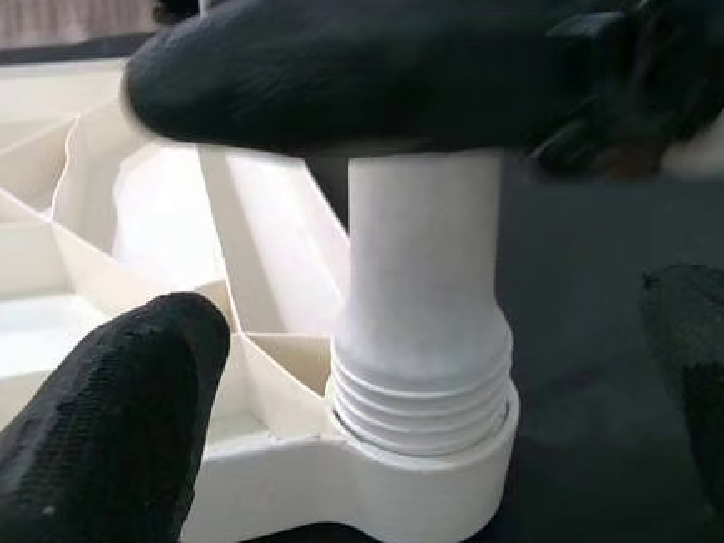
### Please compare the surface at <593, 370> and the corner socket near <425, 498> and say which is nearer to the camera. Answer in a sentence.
The surface at <593, 370> and the corner socket near <425, 498> differ in depth, and the closer of them is the corner socket near <425, 498>.

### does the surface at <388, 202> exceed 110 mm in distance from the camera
yes

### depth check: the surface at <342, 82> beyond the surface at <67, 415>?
yes

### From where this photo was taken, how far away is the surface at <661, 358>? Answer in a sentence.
The surface at <661, 358> is at a depth of 93 mm.

